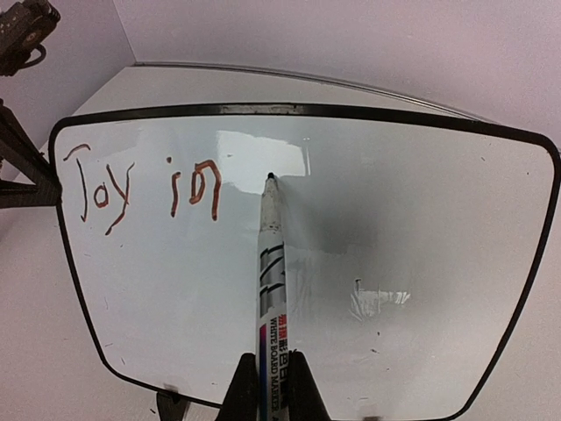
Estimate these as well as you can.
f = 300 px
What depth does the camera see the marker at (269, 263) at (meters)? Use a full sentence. The marker at (269, 263) has a depth from the camera of 0.104 meters.
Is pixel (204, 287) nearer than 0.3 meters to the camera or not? yes
